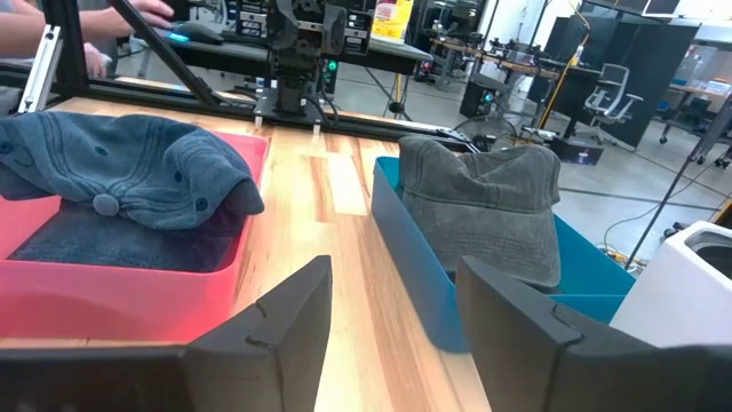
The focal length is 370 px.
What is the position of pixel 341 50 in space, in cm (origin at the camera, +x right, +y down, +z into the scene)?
(-3.1, -21.2, 49.8)

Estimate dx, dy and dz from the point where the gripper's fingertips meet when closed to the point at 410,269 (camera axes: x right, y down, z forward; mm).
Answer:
(32, 38, 232)

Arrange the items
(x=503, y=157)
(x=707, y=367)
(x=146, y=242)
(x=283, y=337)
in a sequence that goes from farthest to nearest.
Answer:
(x=503, y=157)
(x=146, y=242)
(x=283, y=337)
(x=707, y=367)

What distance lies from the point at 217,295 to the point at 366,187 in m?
0.326

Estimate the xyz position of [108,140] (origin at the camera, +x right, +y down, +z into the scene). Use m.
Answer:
(-0.212, -0.056, 0.303)

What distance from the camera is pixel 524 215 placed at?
34.3 centimetres

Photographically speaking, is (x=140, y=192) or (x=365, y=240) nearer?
(x=140, y=192)

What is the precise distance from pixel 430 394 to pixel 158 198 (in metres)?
0.251

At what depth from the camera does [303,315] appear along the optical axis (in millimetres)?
71

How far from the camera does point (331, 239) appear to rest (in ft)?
1.314

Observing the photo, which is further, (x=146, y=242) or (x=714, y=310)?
(x=146, y=242)

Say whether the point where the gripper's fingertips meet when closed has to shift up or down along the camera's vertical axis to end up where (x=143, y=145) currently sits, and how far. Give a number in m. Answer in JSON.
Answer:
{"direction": "up", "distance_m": 0.071}

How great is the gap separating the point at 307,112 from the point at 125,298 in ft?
1.830

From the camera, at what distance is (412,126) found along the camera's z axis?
2.731ft

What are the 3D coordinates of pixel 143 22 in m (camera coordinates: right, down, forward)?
(-0.358, -0.301, 0.595)

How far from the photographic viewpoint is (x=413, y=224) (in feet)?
1.078

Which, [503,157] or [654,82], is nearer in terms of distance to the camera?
[503,157]

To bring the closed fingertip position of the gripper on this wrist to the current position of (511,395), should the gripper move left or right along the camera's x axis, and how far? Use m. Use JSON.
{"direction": "right", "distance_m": 0.020}

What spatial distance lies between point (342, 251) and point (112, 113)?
1.563 feet

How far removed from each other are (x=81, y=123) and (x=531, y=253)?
393mm

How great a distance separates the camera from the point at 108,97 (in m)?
0.644

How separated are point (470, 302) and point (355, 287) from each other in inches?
10.07

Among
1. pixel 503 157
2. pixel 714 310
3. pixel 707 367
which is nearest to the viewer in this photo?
pixel 707 367

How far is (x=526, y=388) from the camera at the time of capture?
0.229 ft

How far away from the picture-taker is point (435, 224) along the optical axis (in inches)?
13.49

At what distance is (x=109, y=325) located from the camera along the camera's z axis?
0.238 metres

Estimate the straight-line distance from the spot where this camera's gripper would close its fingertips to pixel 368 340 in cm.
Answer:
20.2
